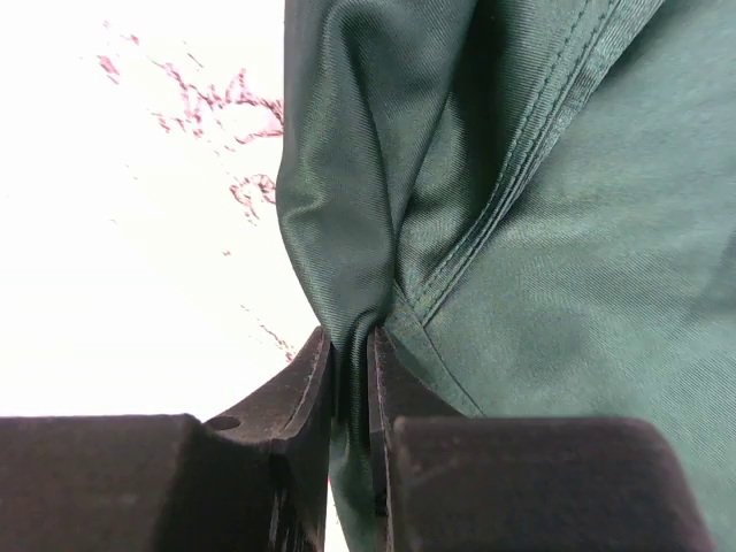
the spot at <304, 144> vs the spot at <173, 197> nearer camera = the spot at <304, 144>
distance the napkin at <552, 230> to the spot at <697, 129> = 4.9 centimetres
lens-to-spot at <697, 129> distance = 12.9 centimetres
